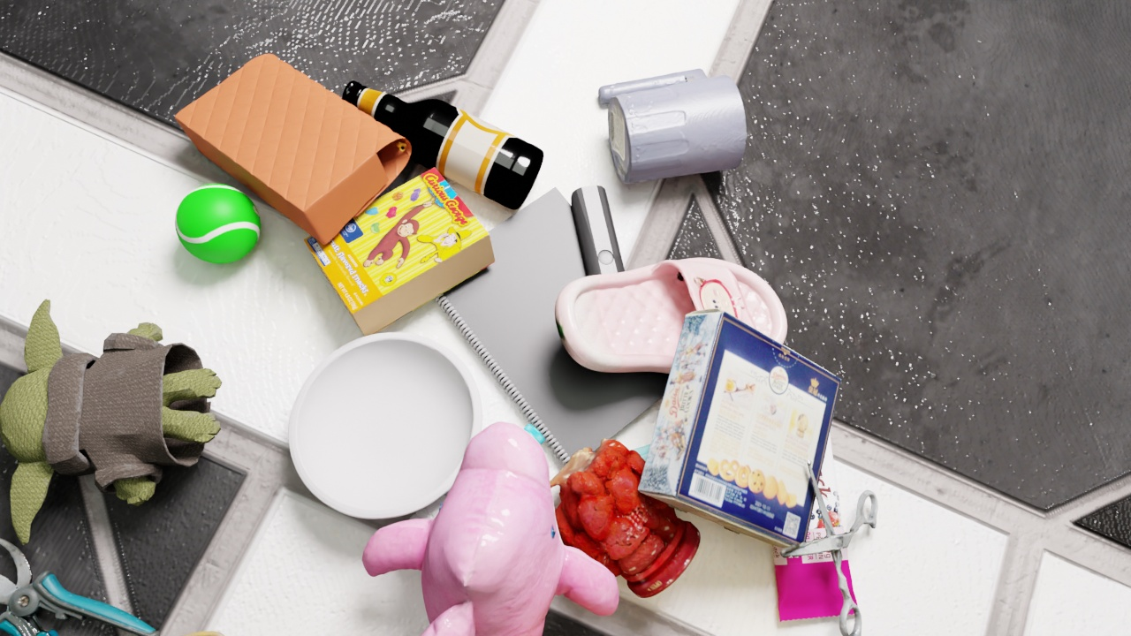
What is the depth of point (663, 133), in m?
0.70
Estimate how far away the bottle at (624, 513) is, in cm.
62.3
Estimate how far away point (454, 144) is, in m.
0.68
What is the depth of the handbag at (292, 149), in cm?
68.7
